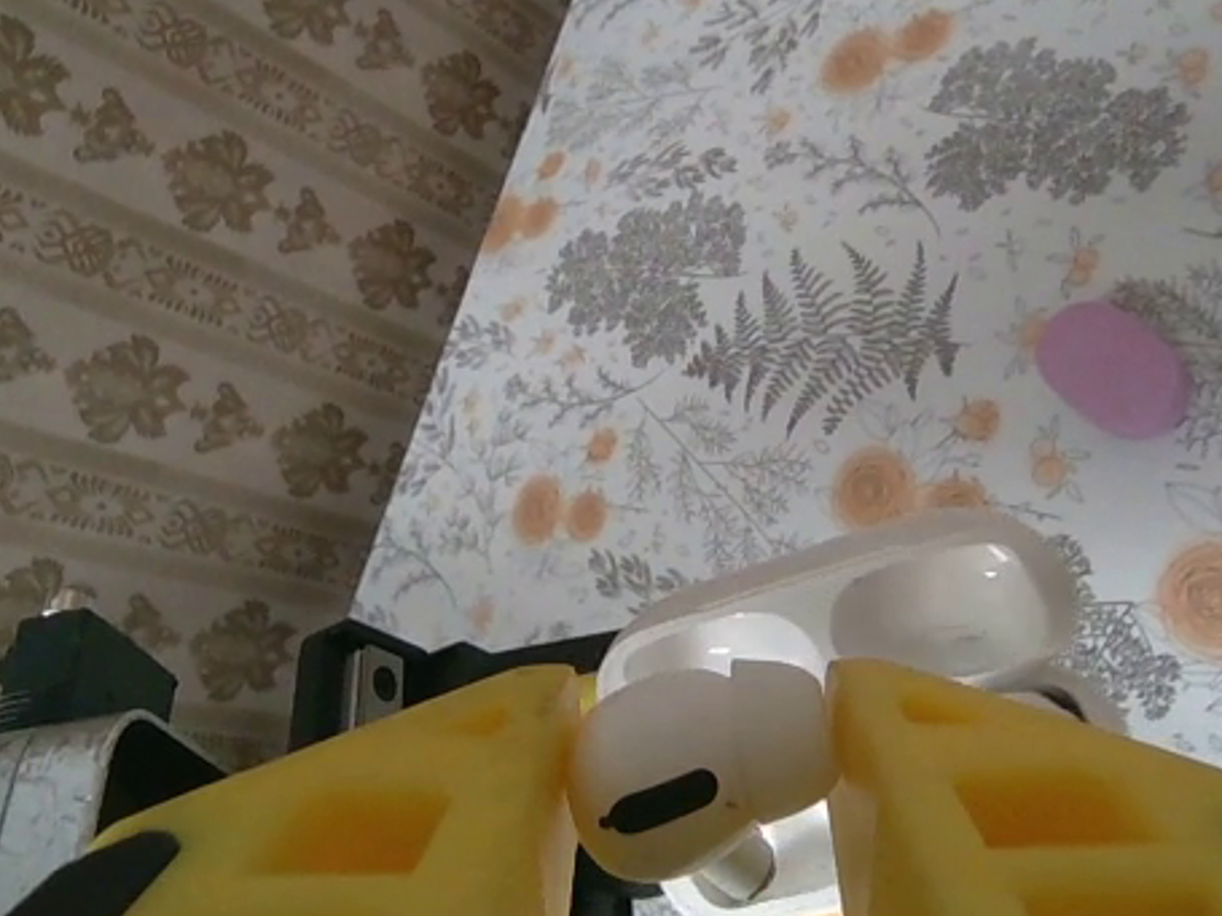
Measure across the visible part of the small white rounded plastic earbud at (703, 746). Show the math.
Real size ≈ 1.5 cm
Edge pixels: (703, 672), (703, 866)
Size in pixels = 866 - 672 = 194 px
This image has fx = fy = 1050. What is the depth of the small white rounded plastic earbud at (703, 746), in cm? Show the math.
Distance from the camera = focal length * real size / size in pixels = 1050 * 1.5 / 194 = 8.1 cm
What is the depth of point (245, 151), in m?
0.685
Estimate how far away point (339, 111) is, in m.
0.730
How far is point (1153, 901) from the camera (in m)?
0.058
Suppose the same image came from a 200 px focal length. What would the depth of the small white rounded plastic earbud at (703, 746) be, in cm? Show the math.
Distance from the camera = focal length * real size / size in pixels = 200 * 1.5 / 194 = 1.5 cm
